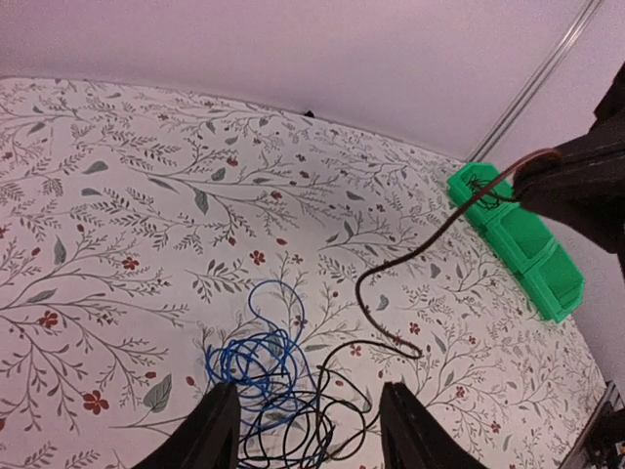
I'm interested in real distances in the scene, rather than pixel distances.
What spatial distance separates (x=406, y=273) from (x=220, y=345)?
0.869ft

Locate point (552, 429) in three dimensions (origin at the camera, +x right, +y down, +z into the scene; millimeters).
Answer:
(360, 295, 340)

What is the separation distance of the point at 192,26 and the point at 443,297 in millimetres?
551

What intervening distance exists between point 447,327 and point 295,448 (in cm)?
25.5

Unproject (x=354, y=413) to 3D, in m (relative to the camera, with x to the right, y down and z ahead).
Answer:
(0.040, 0.164, 0.264)

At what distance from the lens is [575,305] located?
48.3 cm

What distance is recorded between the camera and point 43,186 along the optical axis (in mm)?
267

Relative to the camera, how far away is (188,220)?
330mm

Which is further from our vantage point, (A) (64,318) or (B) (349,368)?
(B) (349,368)

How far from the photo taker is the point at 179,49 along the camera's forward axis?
0.456 meters

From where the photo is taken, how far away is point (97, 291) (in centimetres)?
23.6

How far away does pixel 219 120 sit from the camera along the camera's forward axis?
47.3cm

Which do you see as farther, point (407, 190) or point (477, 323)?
point (407, 190)

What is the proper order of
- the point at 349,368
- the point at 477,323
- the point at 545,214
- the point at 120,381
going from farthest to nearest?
the point at 477,323 → the point at 349,368 → the point at 120,381 → the point at 545,214

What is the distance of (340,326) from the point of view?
1.062 ft

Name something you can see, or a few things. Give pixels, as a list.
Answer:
- green bin (521, 244)

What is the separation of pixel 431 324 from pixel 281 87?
474 millimetres

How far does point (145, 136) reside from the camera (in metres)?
0.381
